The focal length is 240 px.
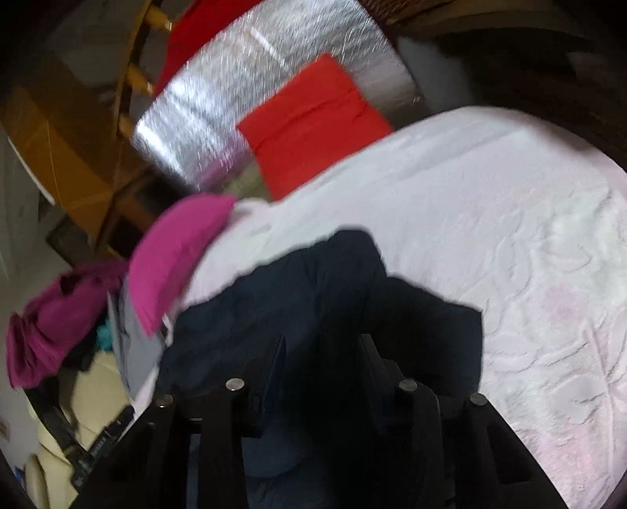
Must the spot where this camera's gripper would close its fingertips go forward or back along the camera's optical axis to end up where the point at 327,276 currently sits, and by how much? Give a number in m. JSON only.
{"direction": "forward", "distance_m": 0.096}

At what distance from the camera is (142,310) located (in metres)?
0.466

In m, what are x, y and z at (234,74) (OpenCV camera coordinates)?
(-0.266, -0.649, 0.545)

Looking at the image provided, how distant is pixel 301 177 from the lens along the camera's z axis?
1.916ft

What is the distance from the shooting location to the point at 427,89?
1.772ft

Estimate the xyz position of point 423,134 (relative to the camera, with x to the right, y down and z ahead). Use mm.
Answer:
(211, -281, 389)

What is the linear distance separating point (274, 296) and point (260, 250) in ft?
0.889

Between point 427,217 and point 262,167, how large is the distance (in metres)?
0.560

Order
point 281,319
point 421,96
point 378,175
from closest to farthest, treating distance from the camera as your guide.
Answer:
point 281,319 → point 378,175 → point 421,96

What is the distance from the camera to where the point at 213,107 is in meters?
0.629

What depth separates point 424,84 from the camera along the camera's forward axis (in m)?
0.529

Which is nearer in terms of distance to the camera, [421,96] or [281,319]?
[281,319]

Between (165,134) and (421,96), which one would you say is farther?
(165,134)

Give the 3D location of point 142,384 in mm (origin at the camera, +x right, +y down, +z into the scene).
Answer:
(-520, 328, 525)

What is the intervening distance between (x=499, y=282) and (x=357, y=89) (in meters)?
0.620

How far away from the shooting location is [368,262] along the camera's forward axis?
221 millimetres

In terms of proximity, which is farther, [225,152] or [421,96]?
[225,152]

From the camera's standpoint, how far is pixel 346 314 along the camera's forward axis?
0.191 meters

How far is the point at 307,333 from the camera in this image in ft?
0.632

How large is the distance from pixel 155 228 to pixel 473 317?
70.5 centimetres

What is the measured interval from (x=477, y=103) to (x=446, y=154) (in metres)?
0.597

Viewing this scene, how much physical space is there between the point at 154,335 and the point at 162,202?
563 mm

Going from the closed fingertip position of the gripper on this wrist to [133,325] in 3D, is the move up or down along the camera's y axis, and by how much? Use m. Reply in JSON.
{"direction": "down", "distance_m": 0.122}

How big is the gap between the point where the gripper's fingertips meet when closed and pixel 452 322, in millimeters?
98

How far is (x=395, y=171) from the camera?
14.25 inches

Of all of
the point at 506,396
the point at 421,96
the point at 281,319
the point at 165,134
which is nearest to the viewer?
the point at 506,396

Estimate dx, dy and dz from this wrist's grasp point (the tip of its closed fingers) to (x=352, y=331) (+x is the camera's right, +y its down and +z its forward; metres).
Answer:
(0.026, 0.007, 0.051)
